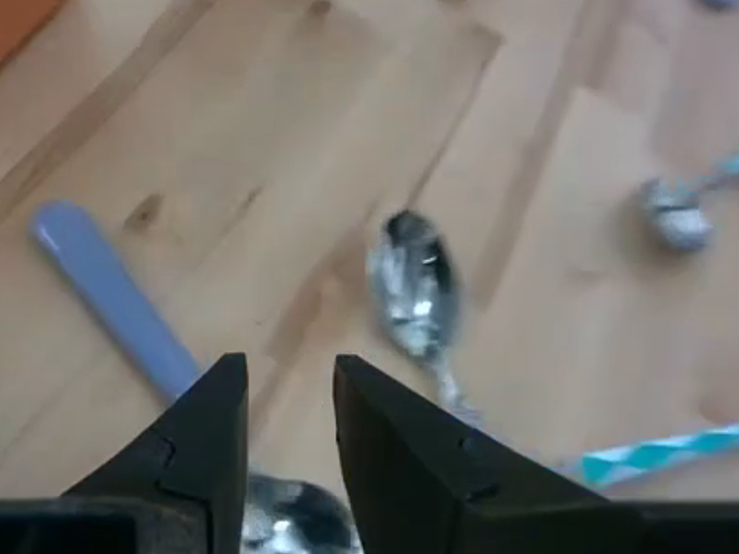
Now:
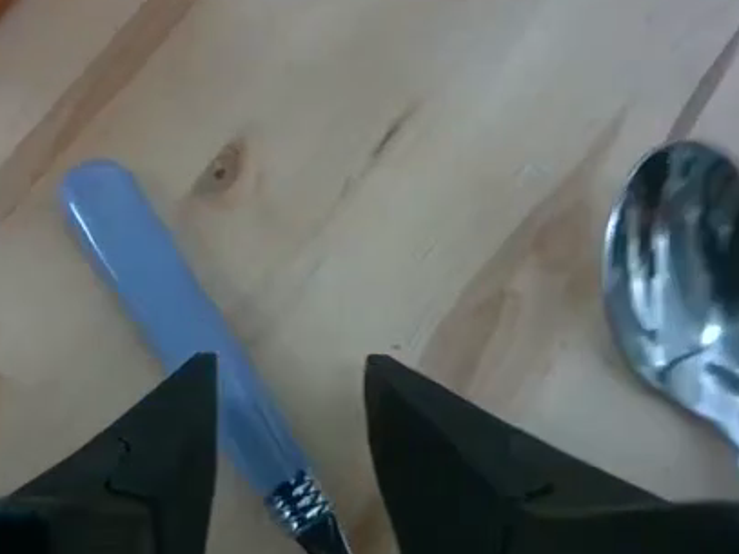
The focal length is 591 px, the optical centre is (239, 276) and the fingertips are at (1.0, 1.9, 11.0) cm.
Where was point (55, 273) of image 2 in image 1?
[27, 277]
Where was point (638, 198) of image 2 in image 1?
[386, 239]
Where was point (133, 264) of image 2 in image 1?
[90, 272]
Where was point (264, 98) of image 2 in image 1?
[171, 170]
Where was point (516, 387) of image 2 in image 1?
[327, 347]
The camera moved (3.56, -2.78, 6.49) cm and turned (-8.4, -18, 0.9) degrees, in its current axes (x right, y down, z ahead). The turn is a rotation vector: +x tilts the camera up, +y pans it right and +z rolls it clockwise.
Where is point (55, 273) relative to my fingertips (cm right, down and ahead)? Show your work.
In image 1: (27, 277)
Lens distortion: small
Corrected for the turn = (27, 277) rotated by (8.4, 18, -0.9) degrees = (220, 193)
Parallax in x = 220 - 55 = 165 px
Pixels from centre = 220 - 239 = -19 px
Depth = (focal length * move right - pixels from centre * move ahead) / parallax = (591 * 3.56 - (-19) * 6.49) / 165 = (2103.96 - (-123.31)) / 165 = 2227.27 / 165 = 13.5 cm
Right of the camera = (x - centre x) * depth / focal length = (55 - 239) * 13.5 / 591 = -4.2 cm
Down from the camera = (y - centre y) * depth / focal length = (273 - 276) * 13.5 / 591 = -0.1 cm
From the fingertips = (right, down, depth) - fingertips = (-4.2, -0.1, 13.5) - (1.0, 1.9, 11.0) = (-5.2, -2.0, 2.5) cm
Between the fingers? no
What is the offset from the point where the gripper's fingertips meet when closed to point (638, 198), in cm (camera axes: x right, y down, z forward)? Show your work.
In image 1: (386, 239)
Lens distortion: small
Corrected for the turn = (386, 239) rotated by (8.4, 18, -0.9) degrees = (613, 133)
Parallax in y = 133 - 198 = -65 px
Pixels from centre = 133 - 276 = -143 px
Depth = (focal length * move down - pixels from centre * move ahead) / parallax = (591 * (-2.78) - (-143) * 6.49) / (-65) = (-1642.98 - (-928.07)) / (-65) = -714.91 / (-65) = 11.0 cm
Right of the camera = (x - centre x) * depth / focal length = (638 - 239) * 11.0 / 591 = 7.4 cm
Down from the camera = (y - centre y) * depth / focal length = (198 - 276) * 11.0 / 591 = -1.5 cm
From the fingertips = (right, down, depth) - fingertips = (7.4, -1.5, 11.0) - (1.0, 1.9, 11.0) = (6.4, -3.4, 0.0) cm
Between the fingers? no
